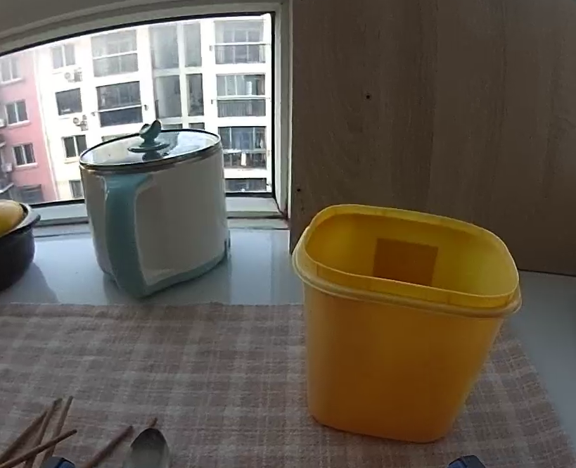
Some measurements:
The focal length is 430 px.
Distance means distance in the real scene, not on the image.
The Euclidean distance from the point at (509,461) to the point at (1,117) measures 83 cm.
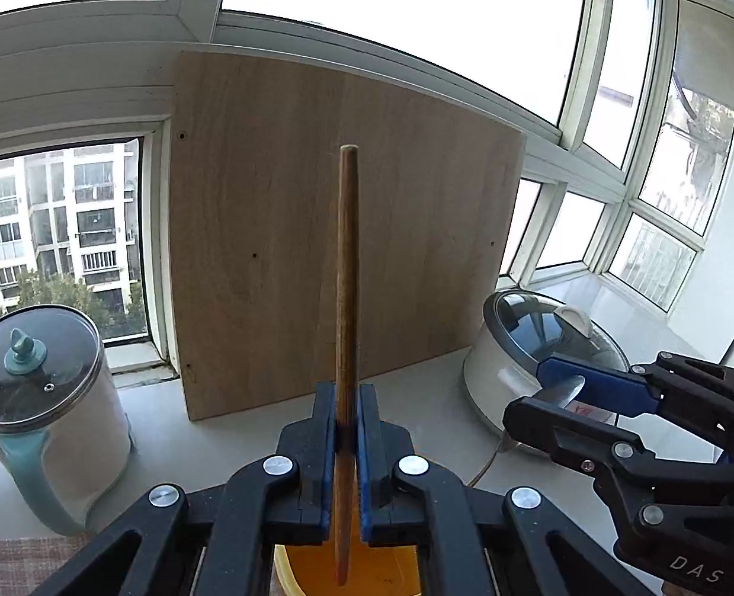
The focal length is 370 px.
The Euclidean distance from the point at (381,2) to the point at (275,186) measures 34 cm.
